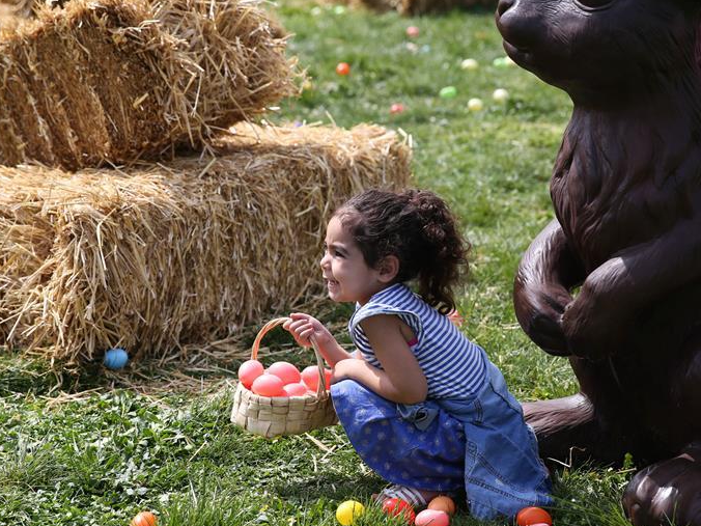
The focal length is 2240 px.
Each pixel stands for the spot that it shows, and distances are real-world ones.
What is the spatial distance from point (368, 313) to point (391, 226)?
10.5 inches

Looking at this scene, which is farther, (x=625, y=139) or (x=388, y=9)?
(x=388, y=9)

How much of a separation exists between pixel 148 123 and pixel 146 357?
1.21 m

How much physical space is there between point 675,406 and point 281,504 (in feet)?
4.13

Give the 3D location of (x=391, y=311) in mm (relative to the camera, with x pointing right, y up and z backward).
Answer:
(117, -139, -6377)

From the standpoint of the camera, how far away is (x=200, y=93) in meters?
9.45

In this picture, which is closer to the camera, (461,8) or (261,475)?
(261,475)

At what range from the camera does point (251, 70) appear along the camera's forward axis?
9742 mm

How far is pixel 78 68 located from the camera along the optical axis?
9563 mm

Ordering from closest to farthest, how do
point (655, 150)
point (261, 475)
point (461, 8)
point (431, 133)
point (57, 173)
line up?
point (655, 150)
point (261, 475)
point (57, 173)
point (431, 133)
point (461, 8)

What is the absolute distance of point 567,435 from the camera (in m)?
6.89

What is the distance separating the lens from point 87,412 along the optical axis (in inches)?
313

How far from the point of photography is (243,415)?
6.70m

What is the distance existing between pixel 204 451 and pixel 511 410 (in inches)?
48.1

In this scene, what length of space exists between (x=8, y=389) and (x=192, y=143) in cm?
184

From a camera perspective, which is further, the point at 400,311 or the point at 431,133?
the point at 431,133

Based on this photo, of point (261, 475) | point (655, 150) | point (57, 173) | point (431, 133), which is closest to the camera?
point (655, 150)

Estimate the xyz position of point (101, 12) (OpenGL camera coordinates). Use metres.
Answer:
(-1.05, 1.05, -9.34)

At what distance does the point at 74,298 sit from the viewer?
8.40 meters

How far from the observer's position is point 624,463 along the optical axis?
6.85 meters

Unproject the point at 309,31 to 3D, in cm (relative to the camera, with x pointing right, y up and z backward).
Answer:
(-35, 200, -1934)

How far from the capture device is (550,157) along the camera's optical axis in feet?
44.8

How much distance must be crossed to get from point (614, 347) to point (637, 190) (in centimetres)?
43
